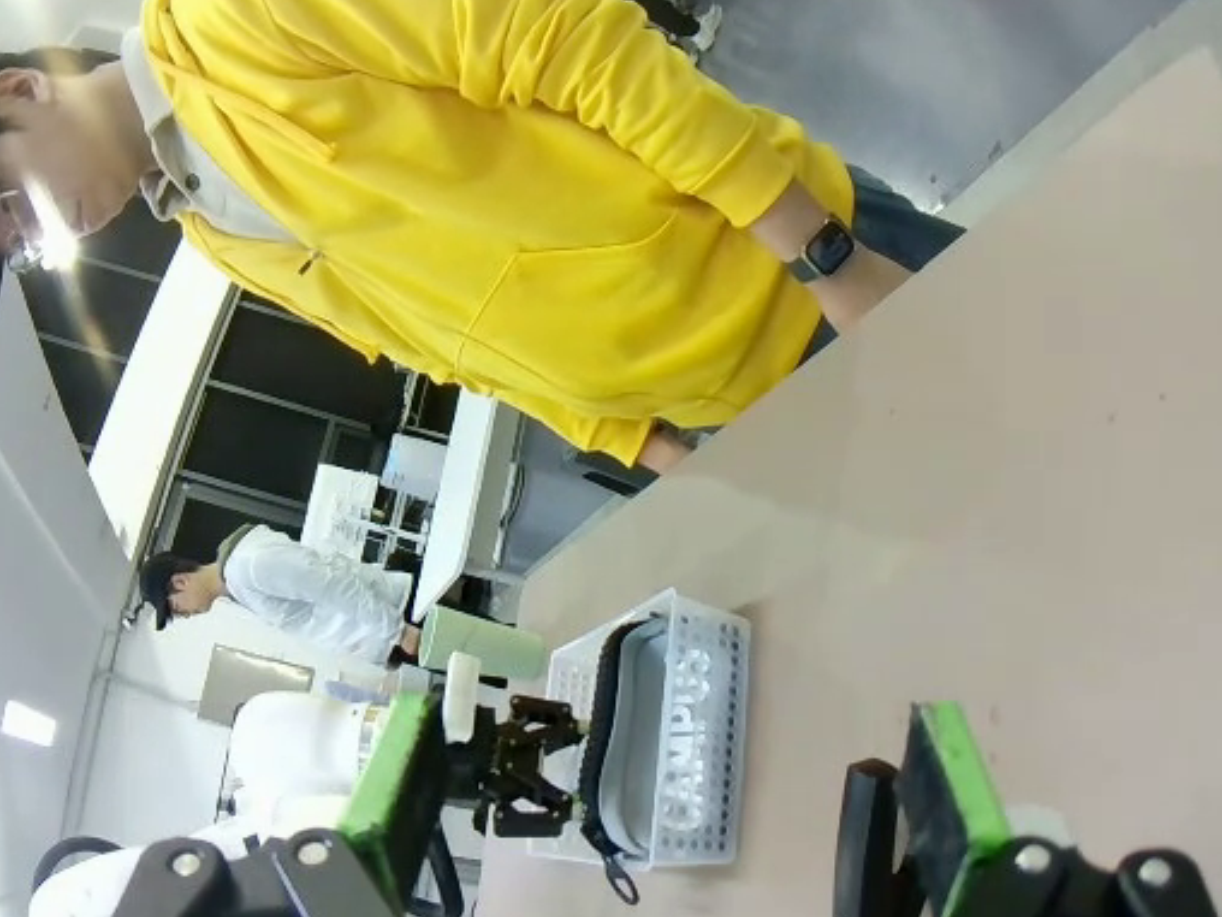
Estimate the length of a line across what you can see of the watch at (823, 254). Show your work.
Physical size ≈ 5.7 cm
Edge pixels: (801, 280), (846, 230)
Size in pixels = sqrt((846 - 801)^2 + (280 - 230)^2) = 67 px
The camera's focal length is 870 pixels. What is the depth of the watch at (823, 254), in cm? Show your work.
Distance = focal length * physical size / size in pixels = 870 * 5.7 / 67 = 74.0 cm
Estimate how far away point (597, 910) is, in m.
0.781
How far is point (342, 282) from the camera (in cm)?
81.3
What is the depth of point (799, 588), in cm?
61.9
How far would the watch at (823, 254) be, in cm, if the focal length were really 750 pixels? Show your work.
Distance = focal length * physical size / size in pixels = 750 * 5.7 / 67 = 63.8 cm
